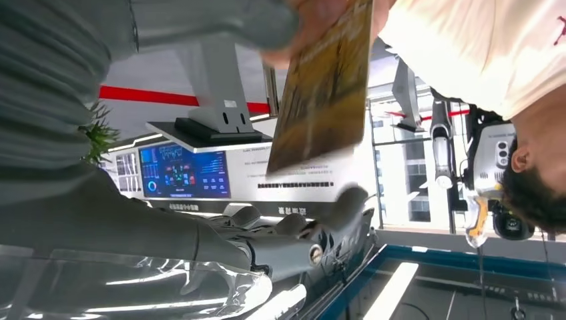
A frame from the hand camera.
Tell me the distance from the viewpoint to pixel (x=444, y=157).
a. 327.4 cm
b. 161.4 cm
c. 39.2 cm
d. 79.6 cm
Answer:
b
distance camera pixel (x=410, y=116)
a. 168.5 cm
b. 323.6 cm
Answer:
b
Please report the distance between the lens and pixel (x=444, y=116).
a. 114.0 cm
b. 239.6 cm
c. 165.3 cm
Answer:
c
